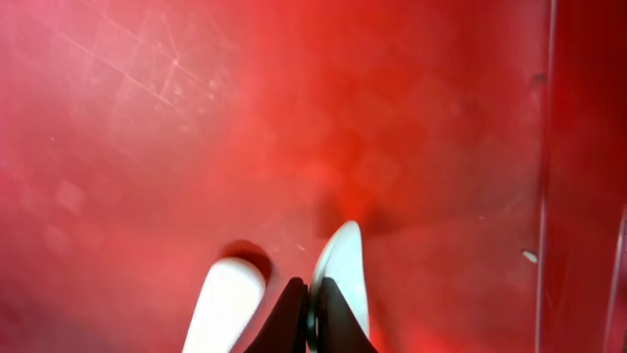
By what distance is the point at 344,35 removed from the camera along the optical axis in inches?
3.48

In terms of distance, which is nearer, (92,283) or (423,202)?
(423,202)

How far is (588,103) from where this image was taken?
0.081 m

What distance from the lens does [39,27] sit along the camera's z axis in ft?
0.334

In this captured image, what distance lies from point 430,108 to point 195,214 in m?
0.089

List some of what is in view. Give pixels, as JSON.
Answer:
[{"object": "spoon", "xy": [349, 270]}]

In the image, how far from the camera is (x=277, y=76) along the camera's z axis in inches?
3.76

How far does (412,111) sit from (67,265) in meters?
0.158

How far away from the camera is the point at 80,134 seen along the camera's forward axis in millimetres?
114

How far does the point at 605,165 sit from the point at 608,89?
20mm

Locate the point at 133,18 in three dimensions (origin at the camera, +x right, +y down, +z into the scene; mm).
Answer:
(-54, -48, 96)

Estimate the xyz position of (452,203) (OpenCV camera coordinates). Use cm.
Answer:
(4.5, 0.9, 10.1)

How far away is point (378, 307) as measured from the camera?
0.120 metres

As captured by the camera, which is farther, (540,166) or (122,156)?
(122,156)

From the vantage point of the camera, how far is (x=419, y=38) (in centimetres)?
8.6

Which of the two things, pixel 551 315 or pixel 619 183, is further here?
pixel 551 315

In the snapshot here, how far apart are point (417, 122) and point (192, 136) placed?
73mm

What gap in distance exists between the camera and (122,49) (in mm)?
100
